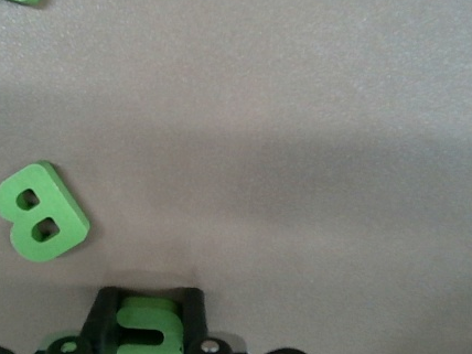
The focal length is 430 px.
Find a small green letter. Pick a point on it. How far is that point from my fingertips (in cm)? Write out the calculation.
Where the fingertips would meet: at (149, 330), depth ≈ 16.4 cm
Small green letter: at (32, 200), depth ≈ 15.0 cm
Forward = object depth − fingertip depth = 15.0 − 16.4 = -1.4 cm
Right of the fingertips ≈ -4.0 cm
Down from the fingertips ≈ -5.1 cm
Distance = √(forward² + right² + down²) = √((-1.4)² + (-4.0)² + (-5.1)²) = 6.6 cm
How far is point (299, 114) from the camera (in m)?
0.145
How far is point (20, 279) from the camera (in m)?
0.156
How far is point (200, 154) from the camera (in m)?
0.148
